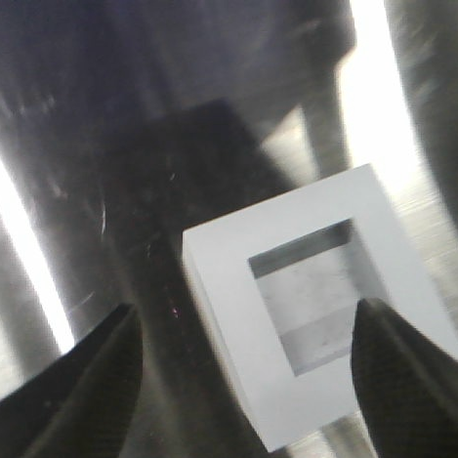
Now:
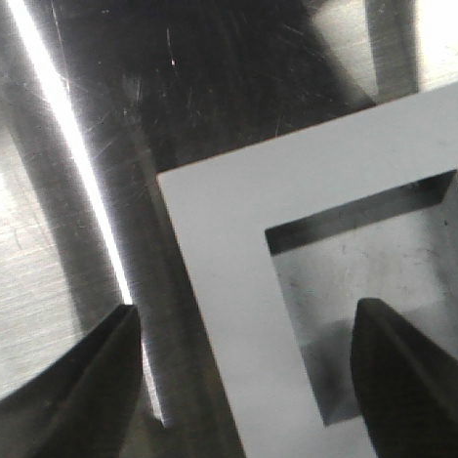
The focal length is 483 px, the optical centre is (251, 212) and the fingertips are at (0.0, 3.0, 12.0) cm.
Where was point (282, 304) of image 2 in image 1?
[264, 308]
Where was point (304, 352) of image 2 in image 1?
[280, 339]
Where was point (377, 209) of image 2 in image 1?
[312, 247]
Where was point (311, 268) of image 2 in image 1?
[277, 286]
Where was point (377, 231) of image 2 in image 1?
[314, 261]
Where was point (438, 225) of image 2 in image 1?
[349, 255]
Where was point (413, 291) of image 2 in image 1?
[341, 296]
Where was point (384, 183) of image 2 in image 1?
[311, 227]
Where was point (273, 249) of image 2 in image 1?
[254, 275]
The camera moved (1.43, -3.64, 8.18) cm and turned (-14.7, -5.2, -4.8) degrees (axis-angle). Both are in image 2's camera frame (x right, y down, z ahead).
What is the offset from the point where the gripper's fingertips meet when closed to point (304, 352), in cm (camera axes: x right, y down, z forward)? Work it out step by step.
Same point in image 1: (280, 339)
Lens distortion: small
With the camera's turn undone = (280, 339) rotated by (14.7, 5.2, 4.8) degrees = (317, 217)
Shift in y = 217 - 352 = -135 px
Pixels from centre = 217 - 212 = 5 px
Depth = (focal length * move down - pixels from centre * move ahead) / shift = (483 * (-3.64) - 5 * 8.18) / (-135) = (-1758.12 - 40.9) / (-135) = -1799.02 / (-135) = 13.3 cm
Right of the camera = (x - centre x) * depth / focal length = (304 - 251) * 13.3 / 483 = 1.5 cm
Down from the camera = (y - centre y) * depth / focal length = (352 - 212) * 13.3 / 483 = 3.9 cm
Offset = (right, down, depth) - fingertips = (1.5, 3.9, 13.3) - (0.0, 3.0, 12.0) = (1.5, 0.9, 1.3) cm
Would closing now pinch that exact spot? maybe
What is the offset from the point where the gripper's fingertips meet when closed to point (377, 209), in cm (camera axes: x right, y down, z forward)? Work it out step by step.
Same point in image 1: (312, 247)
Lens distortion: small
With the camera's turn undone = (312, 247) rotated by (14.7, 5.2, 4.8) degrees = (361, 129)
Shift in y = 129 - 209 = -80 px
Pixels from centre = 129 - 212 = -83 px
Depth = (focal length * move down - pixels from centre * move ahead) / shift = (483 * (-3.64) - (-83) * 8.18) / (-80) = (-1758.12 - (-678.94)) / (-80) = -1079.18 / (-80) = 13.5 cm
Right of the camera = (x - centre x) * depth / focal length = (377 - 251) * 13.5 / 483 = 3.5 cm
Down from the camera = (y - centre y) * depth / focal length = (209 - 212) * 13.5 / 483 = -0.1 cm
Offset = (right, down, depth) - fingertips = (3.5, -0.1, 13.5) - (0.0, 3.0, 12.0) = (3.5, -3.1, 1.5) cm
Would closing now pinch that exact spot? no
